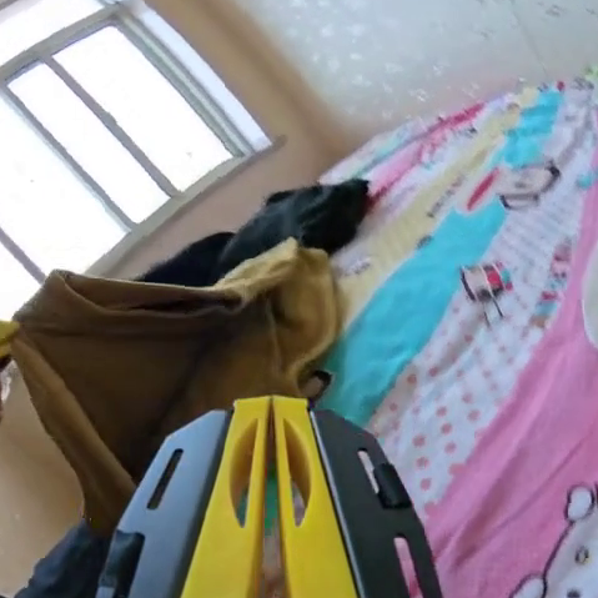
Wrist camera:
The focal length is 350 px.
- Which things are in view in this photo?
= The photo shows a window, a brown garment, dark fabric, colorful patterned bedding, and a yellow and black gripper.
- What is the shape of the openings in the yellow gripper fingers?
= Curved, like half ovals
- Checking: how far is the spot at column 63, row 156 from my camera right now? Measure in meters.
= 1.55
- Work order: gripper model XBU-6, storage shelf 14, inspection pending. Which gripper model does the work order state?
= XBU-6
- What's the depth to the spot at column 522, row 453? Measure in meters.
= 0.19
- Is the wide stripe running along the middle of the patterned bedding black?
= No, that stripe is turquoise blue.
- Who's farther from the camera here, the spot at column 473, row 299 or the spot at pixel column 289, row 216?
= spot at pixel column 289, row 216
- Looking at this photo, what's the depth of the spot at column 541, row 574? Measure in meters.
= 0.12
